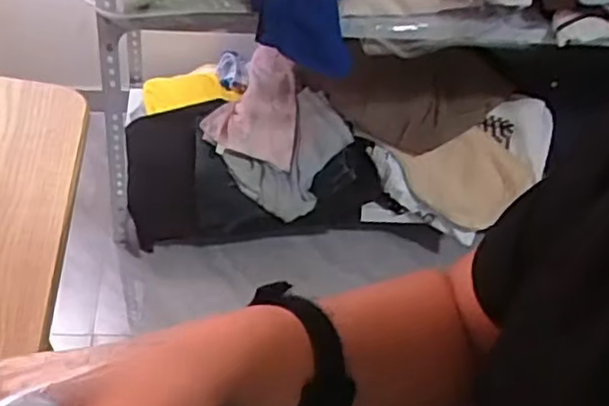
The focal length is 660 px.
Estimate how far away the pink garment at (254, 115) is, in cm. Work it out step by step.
Edge pixels: (259, 45), (259, 160)
Actual size ≈ 23.9 cm
Size in the image = 160 - 45 = 115 px
Depth = focal length * actual size / size in the image = 660 * 23.9 / 115 = 137.2 cm
